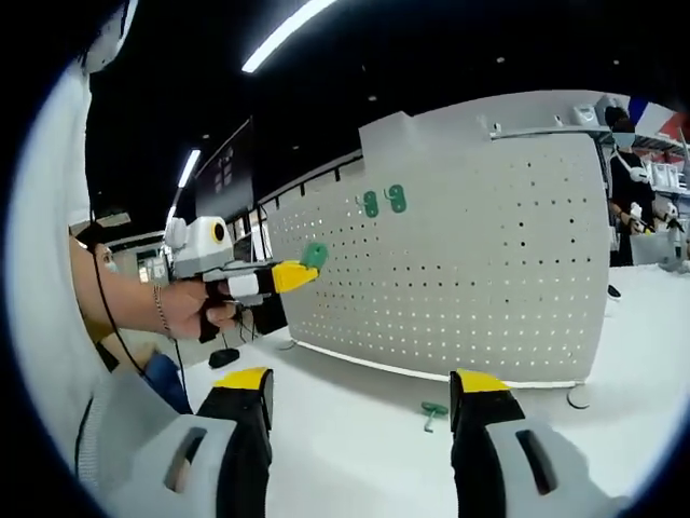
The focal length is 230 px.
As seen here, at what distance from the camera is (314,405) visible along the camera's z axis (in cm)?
34.2

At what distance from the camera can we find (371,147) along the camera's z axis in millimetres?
2850

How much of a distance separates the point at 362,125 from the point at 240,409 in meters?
3.524

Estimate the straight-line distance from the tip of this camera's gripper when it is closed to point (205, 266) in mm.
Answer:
212

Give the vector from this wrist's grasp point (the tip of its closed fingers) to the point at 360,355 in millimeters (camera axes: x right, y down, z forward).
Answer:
(-5, 139, 340)

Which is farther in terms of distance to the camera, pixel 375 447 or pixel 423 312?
pixel 423 312

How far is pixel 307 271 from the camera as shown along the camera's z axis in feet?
0.786

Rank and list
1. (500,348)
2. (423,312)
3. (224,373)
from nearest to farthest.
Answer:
(500,348) < (423,312) < (224,373)

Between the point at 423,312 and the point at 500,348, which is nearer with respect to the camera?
the point at 500,348

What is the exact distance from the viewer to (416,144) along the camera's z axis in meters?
2.549

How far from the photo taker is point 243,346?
62.3 cm

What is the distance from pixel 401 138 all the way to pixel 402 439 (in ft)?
10.005

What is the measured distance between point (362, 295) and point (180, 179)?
4026mm

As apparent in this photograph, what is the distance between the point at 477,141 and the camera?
84.19 inches

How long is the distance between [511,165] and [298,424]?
0.492 m

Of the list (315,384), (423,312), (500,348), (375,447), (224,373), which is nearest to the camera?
(375,447)

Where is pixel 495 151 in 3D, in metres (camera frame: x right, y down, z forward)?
(0.186, -0.154, 0.239)

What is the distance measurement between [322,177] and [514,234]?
431.0 cm

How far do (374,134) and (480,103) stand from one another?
1514 millimetres

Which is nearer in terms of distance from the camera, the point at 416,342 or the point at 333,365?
the point at 416,342

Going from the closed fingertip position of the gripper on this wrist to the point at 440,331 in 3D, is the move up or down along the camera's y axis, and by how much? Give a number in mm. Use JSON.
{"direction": "down", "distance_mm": 53}

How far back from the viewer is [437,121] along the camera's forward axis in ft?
7.757

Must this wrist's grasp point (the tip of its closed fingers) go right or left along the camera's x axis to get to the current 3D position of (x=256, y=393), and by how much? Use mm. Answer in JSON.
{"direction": "left", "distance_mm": 54}

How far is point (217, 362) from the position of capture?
1.592ft

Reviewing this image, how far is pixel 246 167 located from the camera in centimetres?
68.1

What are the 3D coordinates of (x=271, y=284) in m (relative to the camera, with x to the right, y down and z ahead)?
(-0.091, 0.020, 0.229)

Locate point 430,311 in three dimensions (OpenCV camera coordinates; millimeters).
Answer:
(118, 74, 350)
